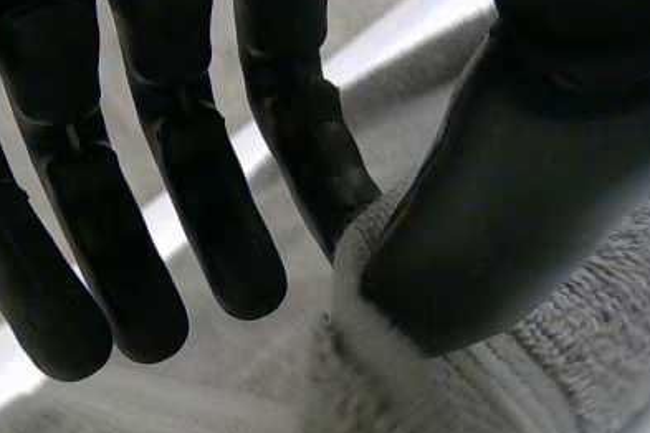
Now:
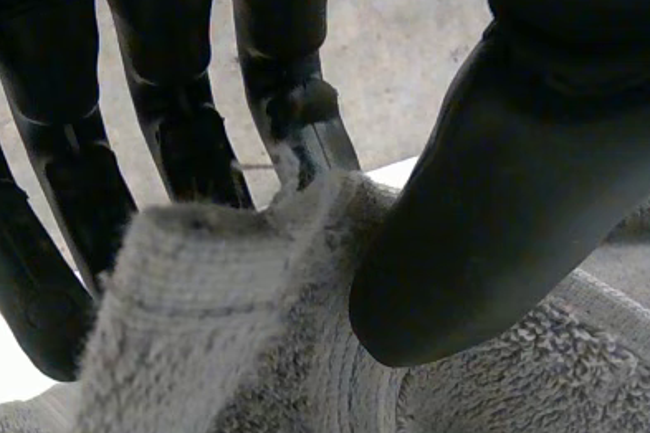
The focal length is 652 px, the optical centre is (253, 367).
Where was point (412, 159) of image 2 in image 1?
hidden
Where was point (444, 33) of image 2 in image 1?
out of view
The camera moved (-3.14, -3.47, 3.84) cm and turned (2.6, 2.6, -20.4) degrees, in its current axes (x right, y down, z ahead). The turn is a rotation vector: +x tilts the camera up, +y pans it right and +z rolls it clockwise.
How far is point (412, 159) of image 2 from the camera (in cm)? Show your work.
In image 1: hidden, so can't triangulate
Depth ≈ 80.7 cm
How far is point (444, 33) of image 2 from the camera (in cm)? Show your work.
In image 1: out of view, so can't triangulate
Depth ≈ 78.8 cm
